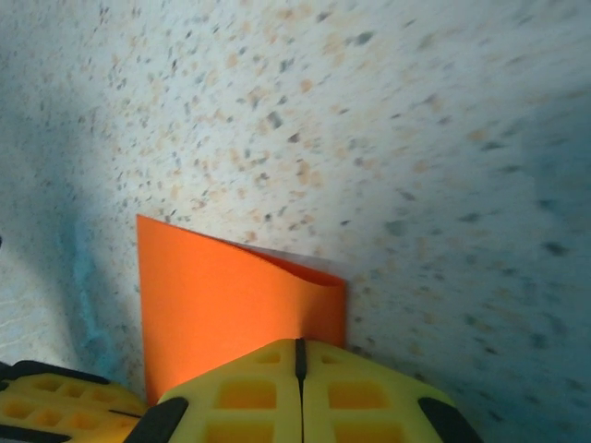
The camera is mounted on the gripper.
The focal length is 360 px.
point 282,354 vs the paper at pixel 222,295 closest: point 282,354
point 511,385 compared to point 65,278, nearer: point 511,385
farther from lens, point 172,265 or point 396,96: point 172,265
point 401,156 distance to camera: 7.2 centimeters
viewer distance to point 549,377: 6.2 centimeters
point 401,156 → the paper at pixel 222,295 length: 7.0 centimeters
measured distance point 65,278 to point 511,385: 21.1 centimeters
